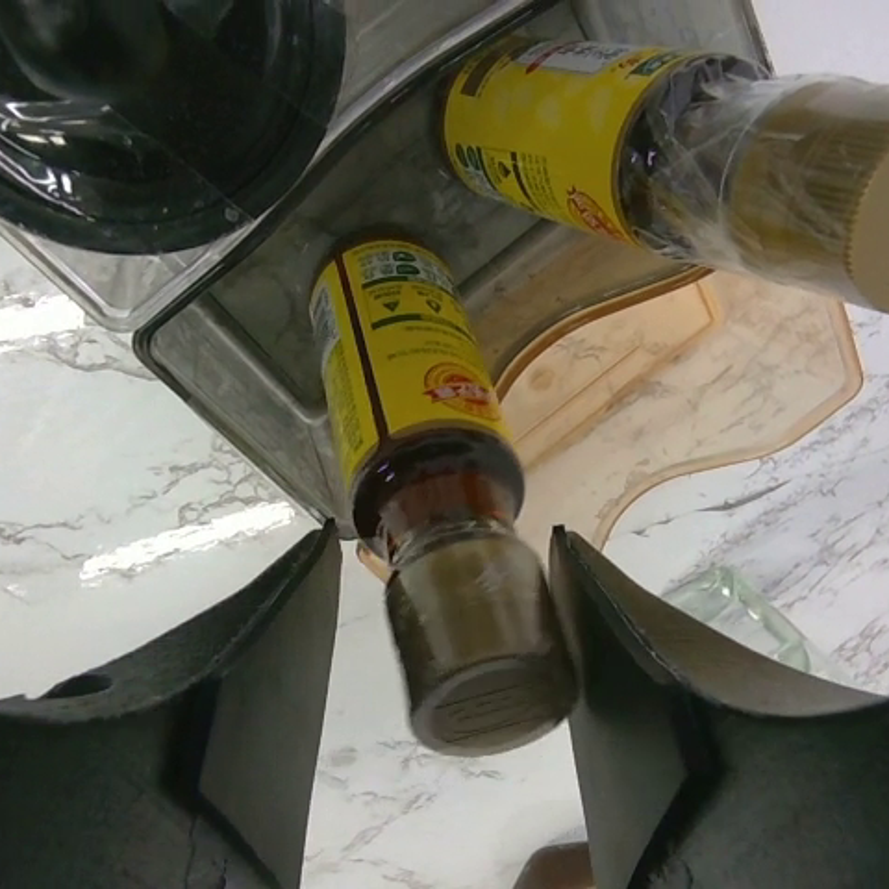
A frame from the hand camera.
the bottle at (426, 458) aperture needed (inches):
1.3
